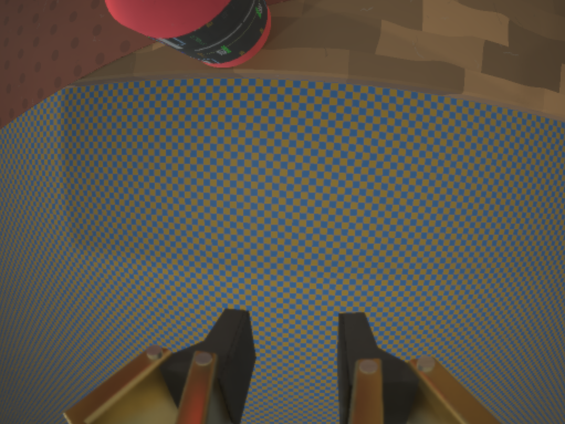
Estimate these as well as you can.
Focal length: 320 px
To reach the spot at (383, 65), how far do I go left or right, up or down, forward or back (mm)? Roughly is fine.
right 46, up 102, forward 111
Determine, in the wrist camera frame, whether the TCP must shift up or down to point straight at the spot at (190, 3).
up
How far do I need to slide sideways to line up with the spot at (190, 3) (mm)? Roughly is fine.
left 33
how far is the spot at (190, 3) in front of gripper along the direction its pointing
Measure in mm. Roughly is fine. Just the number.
13
